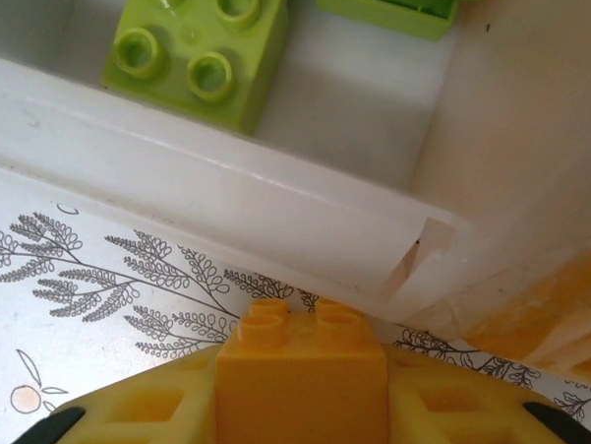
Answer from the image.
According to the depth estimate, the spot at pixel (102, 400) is 66 mm from the camera.
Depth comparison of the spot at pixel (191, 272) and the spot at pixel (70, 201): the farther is the spot at pixel (191, 272).
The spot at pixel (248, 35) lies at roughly 79 mm from the camera.
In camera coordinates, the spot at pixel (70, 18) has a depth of 96 mm.
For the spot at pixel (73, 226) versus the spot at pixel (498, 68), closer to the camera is the spot at pixel (498, 68).
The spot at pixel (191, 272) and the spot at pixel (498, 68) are 84 mm apart.
